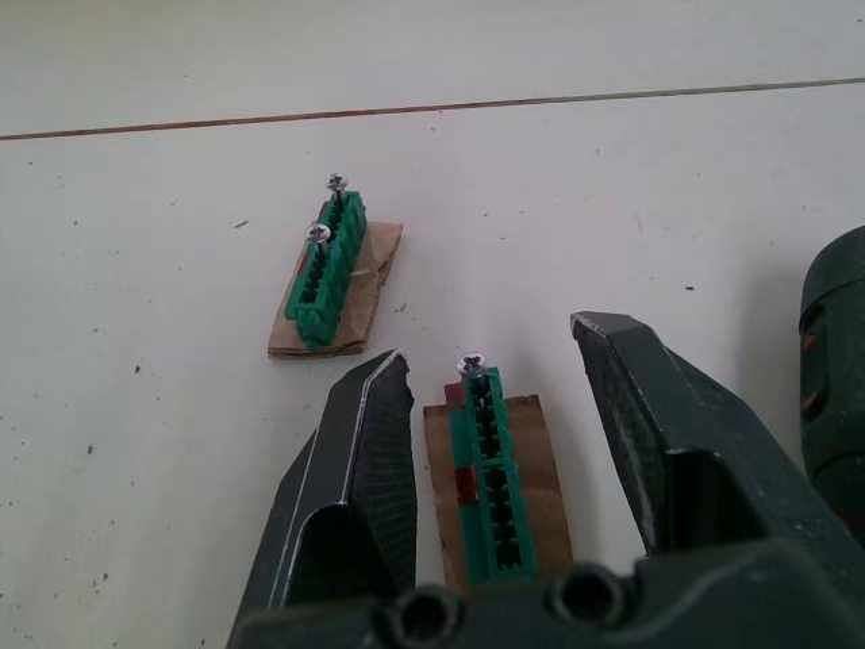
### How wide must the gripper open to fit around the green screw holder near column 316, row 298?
Approx. 0.5 inches

